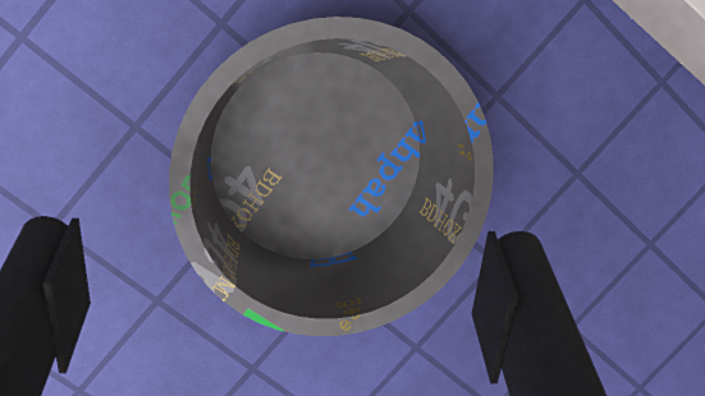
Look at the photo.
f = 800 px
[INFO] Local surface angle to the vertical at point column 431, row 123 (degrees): 13°
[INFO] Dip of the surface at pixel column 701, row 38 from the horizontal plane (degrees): 90°
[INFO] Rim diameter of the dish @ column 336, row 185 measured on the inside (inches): 3 inches
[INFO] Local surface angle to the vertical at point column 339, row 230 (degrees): 90°
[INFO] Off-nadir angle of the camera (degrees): 20°
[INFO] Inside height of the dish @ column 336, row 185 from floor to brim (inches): 1 inch
